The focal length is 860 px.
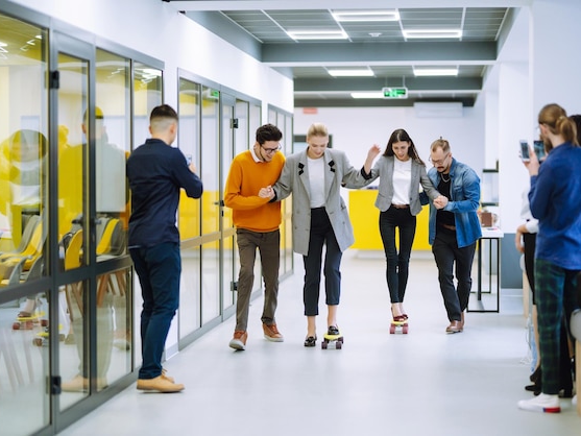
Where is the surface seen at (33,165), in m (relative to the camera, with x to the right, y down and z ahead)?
(-1.30, -0.27, 4.39)

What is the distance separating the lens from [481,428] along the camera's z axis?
4.51 m

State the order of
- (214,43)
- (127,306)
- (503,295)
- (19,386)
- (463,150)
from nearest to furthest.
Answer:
(19,386)
(127,306)
(214,43)
(503,295)
(463,150)

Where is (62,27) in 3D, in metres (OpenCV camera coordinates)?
(-1.17, -0.98, 4.44)

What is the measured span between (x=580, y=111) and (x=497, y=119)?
8636mm

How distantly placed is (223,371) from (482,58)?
6375 mm

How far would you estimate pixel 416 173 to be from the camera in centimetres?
704

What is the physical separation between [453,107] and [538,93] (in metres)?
12.6

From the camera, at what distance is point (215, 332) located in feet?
24.4

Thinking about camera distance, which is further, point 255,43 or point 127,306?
point 255,43

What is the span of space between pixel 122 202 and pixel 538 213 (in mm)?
2509

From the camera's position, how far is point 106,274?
16.9 feet

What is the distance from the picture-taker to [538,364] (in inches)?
204

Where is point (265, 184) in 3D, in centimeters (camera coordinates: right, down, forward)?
(-19, -26, 652)

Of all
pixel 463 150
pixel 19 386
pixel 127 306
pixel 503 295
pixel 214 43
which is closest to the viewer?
pixel 19 386

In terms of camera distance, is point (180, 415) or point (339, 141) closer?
point (180, 415)

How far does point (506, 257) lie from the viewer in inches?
382

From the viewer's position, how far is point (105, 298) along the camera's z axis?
5164 millimetres

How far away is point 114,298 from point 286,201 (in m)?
6.45

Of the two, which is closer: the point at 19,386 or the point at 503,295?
the point at 19,386

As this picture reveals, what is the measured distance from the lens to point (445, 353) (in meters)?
6.51

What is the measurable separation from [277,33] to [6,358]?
627cm

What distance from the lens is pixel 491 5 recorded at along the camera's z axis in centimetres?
715
